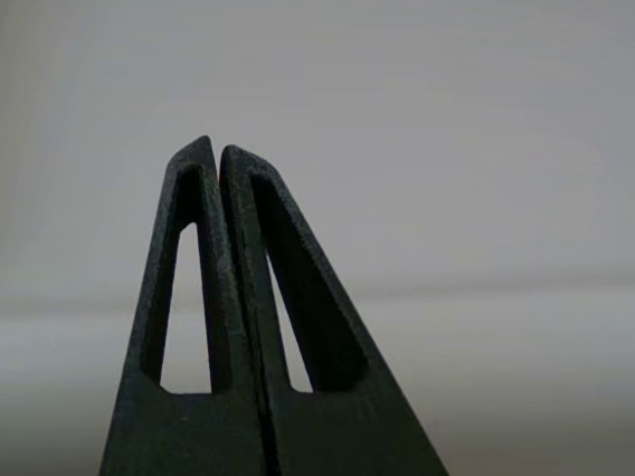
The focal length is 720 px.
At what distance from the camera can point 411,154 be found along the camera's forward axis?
0.268 m

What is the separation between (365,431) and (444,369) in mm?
127

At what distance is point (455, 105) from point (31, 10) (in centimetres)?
18.6

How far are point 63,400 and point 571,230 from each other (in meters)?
0.170

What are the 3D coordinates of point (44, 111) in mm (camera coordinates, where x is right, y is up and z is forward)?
(-103, 48, 257)

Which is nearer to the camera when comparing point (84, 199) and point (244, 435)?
point (244, 435)

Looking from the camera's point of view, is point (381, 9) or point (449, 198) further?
point (381, 9)

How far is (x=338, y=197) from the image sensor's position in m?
0.249

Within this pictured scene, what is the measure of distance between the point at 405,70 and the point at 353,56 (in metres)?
0.022

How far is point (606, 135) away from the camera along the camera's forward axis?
0.951ft

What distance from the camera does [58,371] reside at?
177 mm

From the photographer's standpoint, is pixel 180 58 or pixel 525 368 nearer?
pixel 525 368

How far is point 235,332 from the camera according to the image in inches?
3.48

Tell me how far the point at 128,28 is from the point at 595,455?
0.233m

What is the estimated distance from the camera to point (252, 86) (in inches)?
11.11

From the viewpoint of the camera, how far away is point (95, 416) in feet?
0.586

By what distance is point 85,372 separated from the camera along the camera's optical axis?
17.9 centimetres

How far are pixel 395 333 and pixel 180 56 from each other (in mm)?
153

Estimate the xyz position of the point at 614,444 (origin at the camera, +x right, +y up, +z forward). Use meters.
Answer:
(0.081, -0.057, 0.225)

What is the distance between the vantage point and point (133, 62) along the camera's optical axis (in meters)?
0.284

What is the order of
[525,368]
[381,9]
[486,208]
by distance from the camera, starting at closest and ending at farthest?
[525,368], [486,208], [381,9]

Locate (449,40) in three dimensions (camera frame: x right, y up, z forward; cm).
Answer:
(5.5, 8.5, 32.0)

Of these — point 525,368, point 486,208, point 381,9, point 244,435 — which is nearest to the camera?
point 244,435
